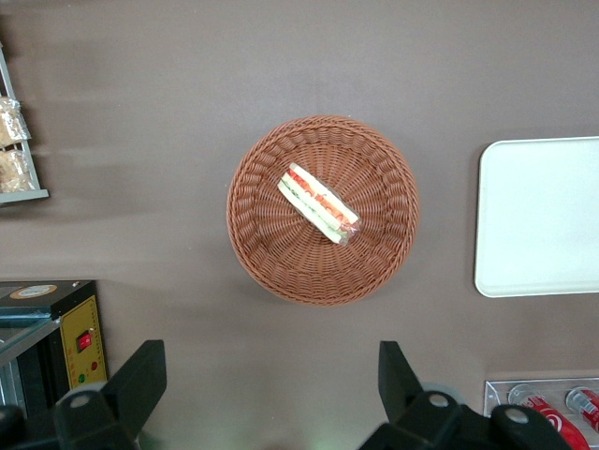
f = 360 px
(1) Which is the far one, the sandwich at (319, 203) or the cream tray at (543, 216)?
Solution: the cream tray
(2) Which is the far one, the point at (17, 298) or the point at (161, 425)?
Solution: the point at (161, 425)
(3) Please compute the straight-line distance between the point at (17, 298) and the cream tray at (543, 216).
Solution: 84.7 centimetres
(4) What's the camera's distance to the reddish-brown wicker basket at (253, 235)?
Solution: 59.1 centimetres
